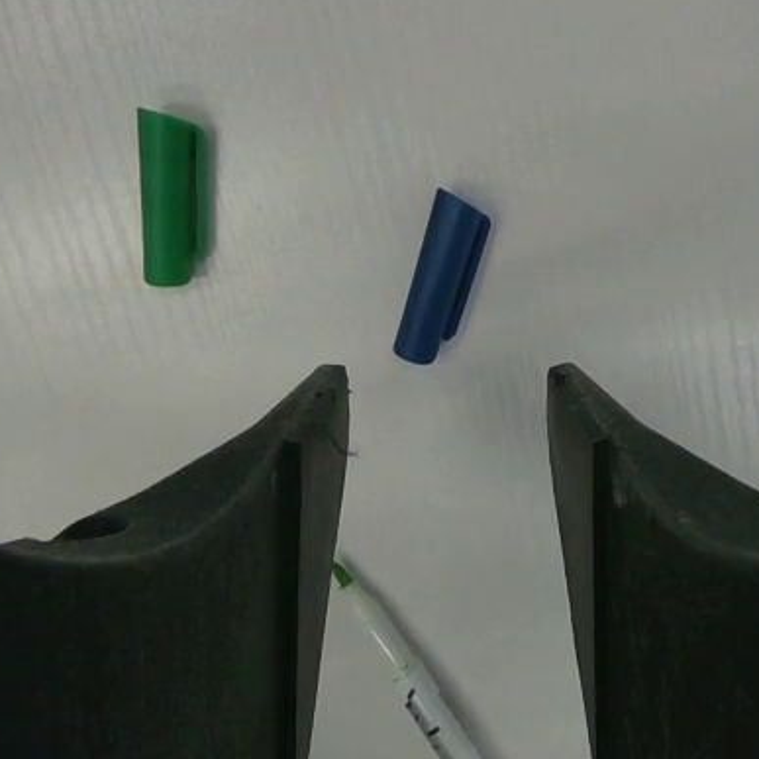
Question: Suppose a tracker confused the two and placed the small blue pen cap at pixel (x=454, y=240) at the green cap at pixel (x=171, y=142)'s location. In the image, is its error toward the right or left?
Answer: left

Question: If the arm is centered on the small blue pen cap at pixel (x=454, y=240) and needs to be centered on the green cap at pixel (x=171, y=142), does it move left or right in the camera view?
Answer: left

